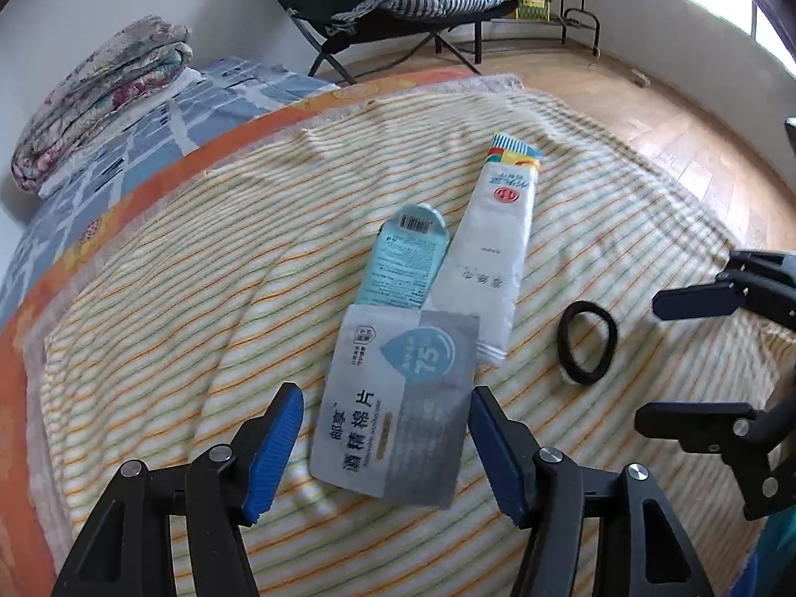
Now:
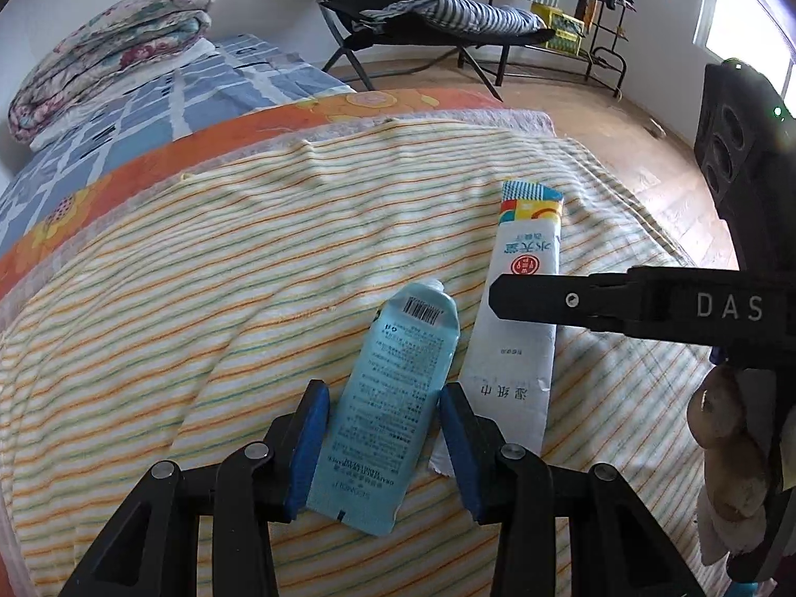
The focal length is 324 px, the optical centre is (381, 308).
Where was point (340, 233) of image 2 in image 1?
[343, 188]
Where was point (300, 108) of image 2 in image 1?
[293, 109]
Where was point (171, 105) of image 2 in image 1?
[173, 131]
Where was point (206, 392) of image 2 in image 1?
[247, 314]
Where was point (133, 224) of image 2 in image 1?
[166, 217]
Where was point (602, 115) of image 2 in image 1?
[584, 74]
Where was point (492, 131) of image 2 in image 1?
[463, 96]
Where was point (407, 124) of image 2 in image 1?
[387, 102]
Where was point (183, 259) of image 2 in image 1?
[217, 230]
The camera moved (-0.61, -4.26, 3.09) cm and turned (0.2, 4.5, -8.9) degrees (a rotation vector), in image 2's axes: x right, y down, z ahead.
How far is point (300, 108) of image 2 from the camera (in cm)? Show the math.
Match in image 1: (293, 109)
Lens distortion: too large to triangulate
Depth by eye: about 30.8 cm
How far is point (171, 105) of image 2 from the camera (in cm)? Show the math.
Match in image 1: (173, 131)
Lens distortion: too large to triangulate
Depth by eye: about 40.6 cm
